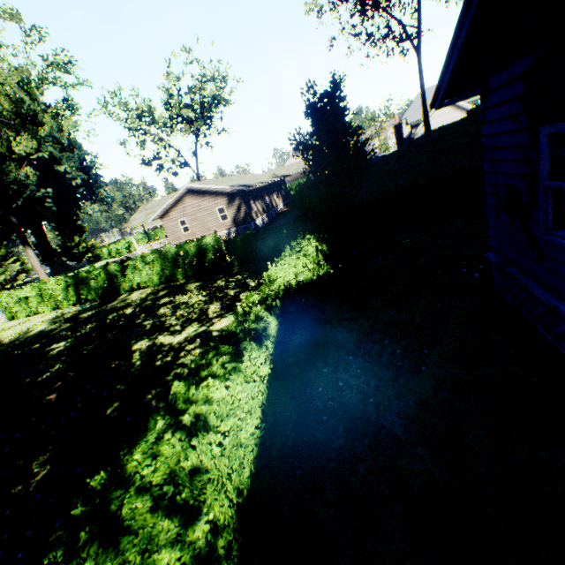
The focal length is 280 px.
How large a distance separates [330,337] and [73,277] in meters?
21.7

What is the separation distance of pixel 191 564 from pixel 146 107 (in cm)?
4625

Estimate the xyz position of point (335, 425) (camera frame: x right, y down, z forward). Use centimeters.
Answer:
(89, 239, 473)

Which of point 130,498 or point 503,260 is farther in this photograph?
point 503,260

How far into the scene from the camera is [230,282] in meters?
14.8

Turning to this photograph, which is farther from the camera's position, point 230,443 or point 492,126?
point 492,126

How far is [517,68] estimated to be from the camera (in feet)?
13.6

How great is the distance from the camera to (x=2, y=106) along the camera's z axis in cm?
2212

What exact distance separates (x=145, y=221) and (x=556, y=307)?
35.1 meters

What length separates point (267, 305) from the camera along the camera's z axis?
5.75 m

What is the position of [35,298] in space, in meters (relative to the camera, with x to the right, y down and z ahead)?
(-20.06, 1.33, 22.97)

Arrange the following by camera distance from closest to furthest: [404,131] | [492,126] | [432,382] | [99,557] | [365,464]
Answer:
[99,557] < [365,464] < [432,382] < [492,126] < [404,131]

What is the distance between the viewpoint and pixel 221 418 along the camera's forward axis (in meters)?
3.14

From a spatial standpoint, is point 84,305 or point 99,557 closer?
point 99,557

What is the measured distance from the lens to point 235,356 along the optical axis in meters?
4.49

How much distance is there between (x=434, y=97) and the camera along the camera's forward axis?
624 cm

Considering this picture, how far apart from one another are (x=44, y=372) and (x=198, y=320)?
6360 mm

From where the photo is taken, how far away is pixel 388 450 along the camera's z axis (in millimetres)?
4055

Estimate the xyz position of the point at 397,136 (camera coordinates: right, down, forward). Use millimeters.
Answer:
(24915, -31597, 61094)

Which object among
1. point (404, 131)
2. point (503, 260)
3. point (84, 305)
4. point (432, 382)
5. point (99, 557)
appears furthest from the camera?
point (404, 131)

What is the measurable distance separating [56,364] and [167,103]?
1714 inches

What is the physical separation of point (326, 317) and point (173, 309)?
8411mm

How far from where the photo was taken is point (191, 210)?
30.6 metres
